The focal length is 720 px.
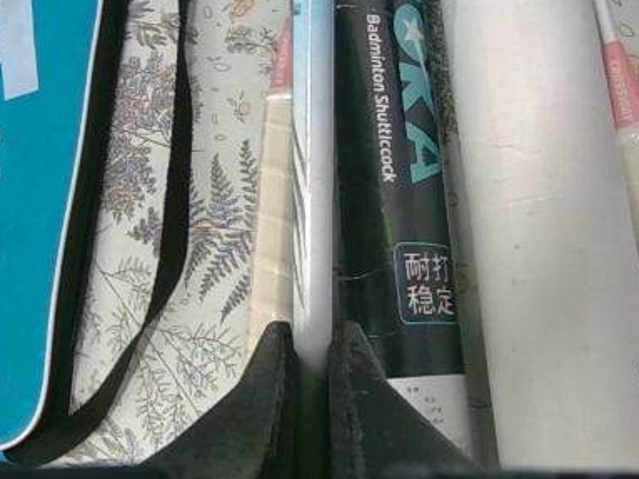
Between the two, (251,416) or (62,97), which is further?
(62,97)

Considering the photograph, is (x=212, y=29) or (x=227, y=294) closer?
(x=227, y=294)

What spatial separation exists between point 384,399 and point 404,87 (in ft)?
0.78

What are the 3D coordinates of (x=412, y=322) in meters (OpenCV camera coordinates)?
(0.038, 0.034, 0.294)

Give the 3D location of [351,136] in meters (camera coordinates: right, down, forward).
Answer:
(0.014, -0.045, 0.320)

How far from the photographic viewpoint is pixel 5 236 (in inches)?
17.22

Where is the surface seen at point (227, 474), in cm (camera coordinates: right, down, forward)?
(-0.9, 2.4, 7.4)

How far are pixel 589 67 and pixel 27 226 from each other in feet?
1.06

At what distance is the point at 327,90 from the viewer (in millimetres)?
120

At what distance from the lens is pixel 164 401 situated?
15.50 inches

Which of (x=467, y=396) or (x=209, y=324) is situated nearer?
(x=467, y=396)

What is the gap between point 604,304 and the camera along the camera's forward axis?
274 millimetres

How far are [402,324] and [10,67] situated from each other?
326 millimetres

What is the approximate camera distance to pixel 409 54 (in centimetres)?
32.4

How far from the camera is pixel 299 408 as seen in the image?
9.7cm

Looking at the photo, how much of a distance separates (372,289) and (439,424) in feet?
0.20

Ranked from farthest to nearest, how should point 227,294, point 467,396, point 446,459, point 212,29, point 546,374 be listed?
1. point 212,29
2. point 227,294
3. point 467,396
4. point 546,374
5. point 446,459

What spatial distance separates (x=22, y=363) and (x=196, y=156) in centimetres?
15.5

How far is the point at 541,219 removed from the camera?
0.924 ft

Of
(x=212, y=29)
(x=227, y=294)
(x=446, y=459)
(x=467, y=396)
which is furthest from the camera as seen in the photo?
(x=212, y=29)

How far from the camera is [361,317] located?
0.971 feet

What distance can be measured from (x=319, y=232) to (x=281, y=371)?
2.4 centimetres

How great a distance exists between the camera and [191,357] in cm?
39.3
